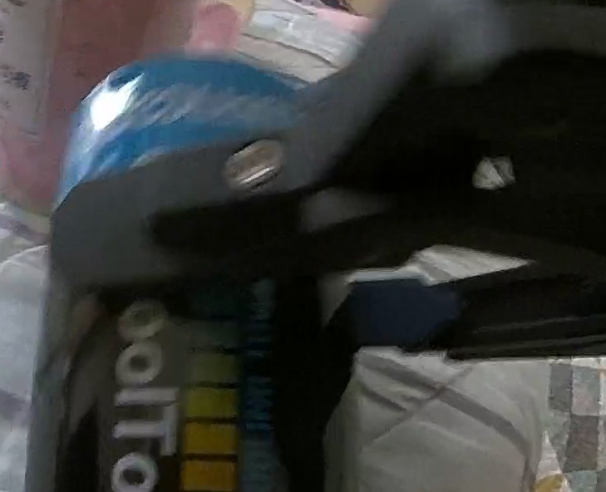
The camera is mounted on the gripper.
For my depth test, please say which of the surface at (114, 151) and the surface at (513, 482) is the farther object. Answer in a sentence.
Answer:
Of the two, the surface at (114, 151) and the surface at (513, 482), the farther is the surface at (513, 482).
Is it the case that the surface at (504, 364) lies farther from the camera than the surface at (223, 214)? Write 1 for yes and 0 for no.
Answer:
1
For this image, determine the depth of the surface at (330, 488). (in centimeters) Answer in a sentence.
Answer:
The surface at (330, 488) lies at roughly 7.7 cm from the camera.
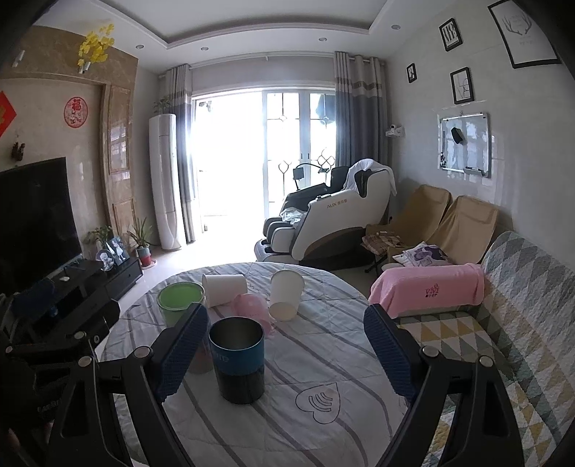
For my depth test, please say which of the surface at (268, 204) and the surface at (117, 271) is the farther object. Answer in a sentence.
Answer:
Of the two, the surface at (268, 204) and the surface at (117, 271), the farther is the surface at (268, 204).
Is it the case that the surface at (422, 183) lies farther from the camera than the surface at (174, 83)? Write 1 for yes and 0 for no.
Answer:
0
For this image, determine the depth of the surface at (153, 225). (in centimeters) Answer in a sentence.
Answer:
The surface at (153, 225) lies at roughly 259.5 cm from the camera.
